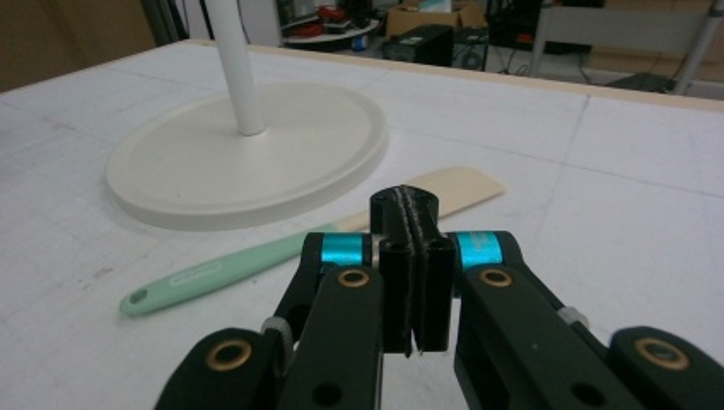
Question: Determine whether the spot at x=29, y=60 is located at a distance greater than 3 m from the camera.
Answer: no

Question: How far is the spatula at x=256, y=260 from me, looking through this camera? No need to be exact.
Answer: The camera is 0.19 m from the spatula at x=256, y=260.

